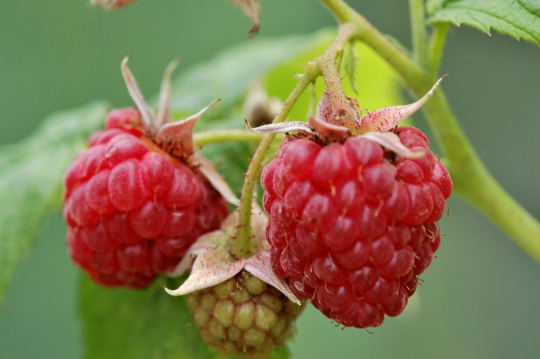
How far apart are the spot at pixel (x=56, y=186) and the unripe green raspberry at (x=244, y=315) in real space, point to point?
~5 centimeters
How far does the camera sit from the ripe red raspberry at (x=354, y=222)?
The ripe red raspberry at (x=354, y=222) sits about 8 centimeters away.
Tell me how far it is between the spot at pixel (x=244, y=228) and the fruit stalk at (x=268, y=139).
They're about 1 centimeter apart.
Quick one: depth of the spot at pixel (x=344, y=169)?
8 centimeters, roughly.
